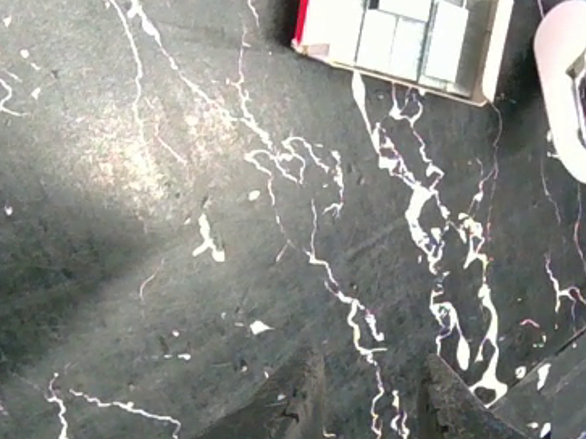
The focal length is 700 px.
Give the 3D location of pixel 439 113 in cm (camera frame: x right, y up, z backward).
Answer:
(5.3, 3.7, -24.8)

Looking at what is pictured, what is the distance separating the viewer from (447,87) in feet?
0.781

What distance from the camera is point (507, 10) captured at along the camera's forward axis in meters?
0.236

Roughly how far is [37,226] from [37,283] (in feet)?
0.049

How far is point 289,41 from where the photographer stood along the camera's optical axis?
212mm

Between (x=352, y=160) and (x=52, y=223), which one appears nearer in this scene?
(x=52, y=223)

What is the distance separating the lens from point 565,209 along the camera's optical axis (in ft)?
0.975

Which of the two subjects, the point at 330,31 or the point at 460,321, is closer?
the point at 330,31

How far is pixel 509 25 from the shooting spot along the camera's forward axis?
0.257m

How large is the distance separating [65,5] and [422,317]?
16.1cm

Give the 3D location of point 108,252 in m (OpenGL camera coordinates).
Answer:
(-0.049, -0.009, -0.197)

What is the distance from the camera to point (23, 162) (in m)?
0.182

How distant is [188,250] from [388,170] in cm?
7.6

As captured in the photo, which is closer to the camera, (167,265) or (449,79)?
(167,265)

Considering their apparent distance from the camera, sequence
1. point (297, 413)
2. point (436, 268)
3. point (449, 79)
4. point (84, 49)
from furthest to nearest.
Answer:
1. point (436, 268)
2. point (449, 79)
3. point (84, 49)
4. point (297, 413)

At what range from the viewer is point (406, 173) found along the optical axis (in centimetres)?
24.6

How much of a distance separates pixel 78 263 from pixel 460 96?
0.446ft

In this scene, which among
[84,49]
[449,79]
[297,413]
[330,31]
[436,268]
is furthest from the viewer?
[436,268]

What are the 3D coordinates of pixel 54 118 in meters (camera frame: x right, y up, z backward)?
(-0.058, 0.024, -0.183)

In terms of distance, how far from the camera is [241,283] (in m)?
0.220

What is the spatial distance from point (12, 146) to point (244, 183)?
6.4 cm

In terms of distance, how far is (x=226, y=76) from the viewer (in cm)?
20.4

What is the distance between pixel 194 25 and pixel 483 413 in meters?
0.137
